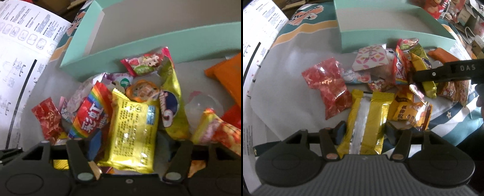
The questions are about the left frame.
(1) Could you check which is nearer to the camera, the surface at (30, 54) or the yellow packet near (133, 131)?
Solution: the yellow packet near (133, 131)
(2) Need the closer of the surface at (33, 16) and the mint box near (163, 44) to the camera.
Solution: the mint box near (163, 44)
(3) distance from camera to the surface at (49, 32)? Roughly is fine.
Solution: roughly 0.49 m
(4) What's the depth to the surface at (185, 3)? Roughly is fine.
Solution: roughly 0.24 m
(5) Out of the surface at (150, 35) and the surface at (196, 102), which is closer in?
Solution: the surface at (196, 102)
